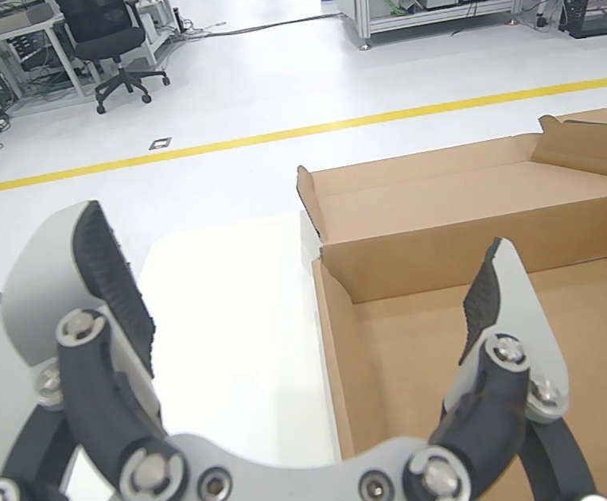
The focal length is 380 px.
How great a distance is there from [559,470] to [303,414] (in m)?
0.263

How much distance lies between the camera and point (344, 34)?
308.9 centimetres

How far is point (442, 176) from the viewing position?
512 mm

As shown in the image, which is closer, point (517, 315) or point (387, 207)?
point (517, 315)

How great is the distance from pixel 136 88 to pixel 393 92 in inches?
83.51

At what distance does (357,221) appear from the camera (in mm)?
394

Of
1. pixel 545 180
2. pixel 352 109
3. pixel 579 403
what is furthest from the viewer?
pixel 352 109

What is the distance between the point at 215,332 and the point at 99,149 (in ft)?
7.804

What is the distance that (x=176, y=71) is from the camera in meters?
3.135

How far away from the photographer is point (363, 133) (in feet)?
6.447

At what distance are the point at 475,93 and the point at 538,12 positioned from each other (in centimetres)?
125.7

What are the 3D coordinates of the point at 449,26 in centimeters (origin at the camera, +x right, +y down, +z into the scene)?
(116.1, -176.6, 286.9)

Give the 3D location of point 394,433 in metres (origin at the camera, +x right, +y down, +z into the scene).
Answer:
(0.065, 0.130, 0.281)

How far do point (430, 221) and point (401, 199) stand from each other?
0.331 feet

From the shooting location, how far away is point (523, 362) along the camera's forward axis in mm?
80

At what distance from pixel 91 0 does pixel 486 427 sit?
3.442 m

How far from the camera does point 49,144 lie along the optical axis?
2.484 m

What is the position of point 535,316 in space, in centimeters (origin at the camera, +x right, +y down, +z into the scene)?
(5.7, 1.6, 9.5)

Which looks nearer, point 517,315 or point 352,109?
point 517,315

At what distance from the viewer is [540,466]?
0.078m

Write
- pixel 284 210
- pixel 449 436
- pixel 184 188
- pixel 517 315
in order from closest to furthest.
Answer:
pixel 449 436, pixel 517 315, pixel 284 210, pixel 184 188

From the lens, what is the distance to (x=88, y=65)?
116.55 inches

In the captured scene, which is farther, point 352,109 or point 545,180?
point 352,109
